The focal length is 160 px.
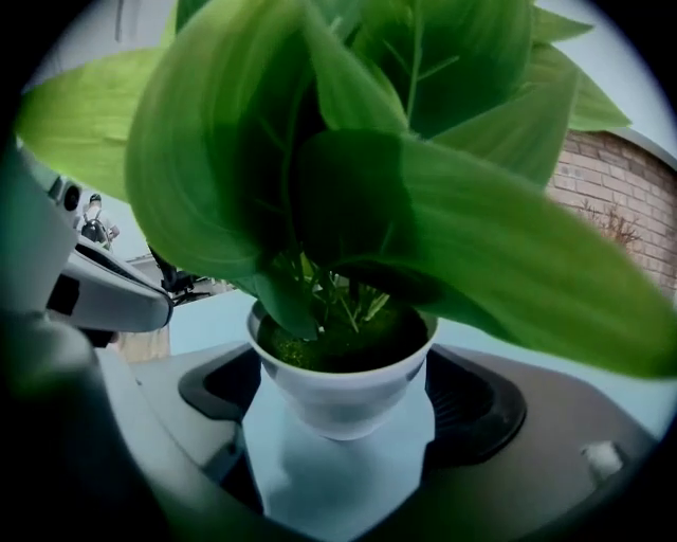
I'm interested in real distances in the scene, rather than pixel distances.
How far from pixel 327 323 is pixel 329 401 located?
46 millimetres

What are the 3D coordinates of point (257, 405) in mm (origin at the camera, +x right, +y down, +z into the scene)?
(-72, 119, 104)

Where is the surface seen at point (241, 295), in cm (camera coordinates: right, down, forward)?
(-23.6, 6.4, 34.5)

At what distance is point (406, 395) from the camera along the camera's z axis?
114 millimetres

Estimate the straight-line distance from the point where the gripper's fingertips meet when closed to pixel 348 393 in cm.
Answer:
4.5

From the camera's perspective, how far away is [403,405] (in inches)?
4.09

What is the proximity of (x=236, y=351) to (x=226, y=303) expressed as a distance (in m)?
0.28

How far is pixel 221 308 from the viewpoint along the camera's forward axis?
27.8 cm

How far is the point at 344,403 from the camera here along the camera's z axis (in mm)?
67

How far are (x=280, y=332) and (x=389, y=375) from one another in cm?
7.3

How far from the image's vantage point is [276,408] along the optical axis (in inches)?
4.11

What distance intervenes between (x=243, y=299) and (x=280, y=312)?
1.006ft

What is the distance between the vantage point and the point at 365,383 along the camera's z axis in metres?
0.06

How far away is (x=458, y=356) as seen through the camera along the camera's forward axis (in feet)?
0.24

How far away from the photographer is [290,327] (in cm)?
9.3

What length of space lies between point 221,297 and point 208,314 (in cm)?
8.4

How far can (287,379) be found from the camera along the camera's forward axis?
0.07m

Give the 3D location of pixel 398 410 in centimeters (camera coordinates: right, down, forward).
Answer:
(4.7, 11.5, 10.1)
